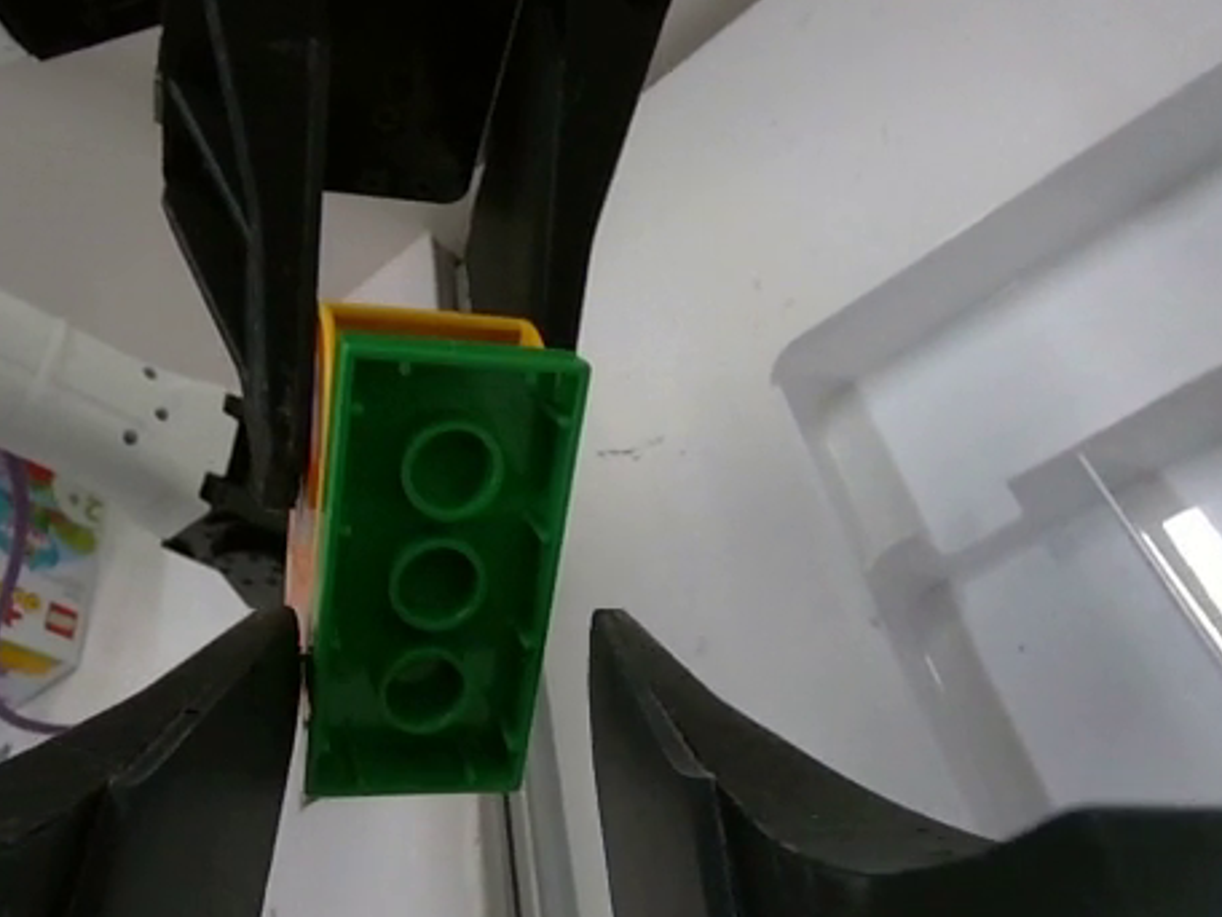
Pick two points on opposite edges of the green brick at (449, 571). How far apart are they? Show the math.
Physical size ≈ 3.2 cm
Opposite edges: (321, 562), (554, 580)
Apparent size = √((554 - 321)² + (580 - 562)²) = 234 px
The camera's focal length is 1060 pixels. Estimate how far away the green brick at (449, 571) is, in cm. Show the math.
Depth = focal length × physical size / apparent size = 1060 × 3.2 / 234 = 14.5 cm
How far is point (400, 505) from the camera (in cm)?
14.0
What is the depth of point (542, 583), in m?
0.147
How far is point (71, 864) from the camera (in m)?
0.069
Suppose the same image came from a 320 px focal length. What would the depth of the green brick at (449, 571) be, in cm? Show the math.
Depth = focal length × physical size / apparent size = 320 × 3.2 / 234 = 4.4 cm
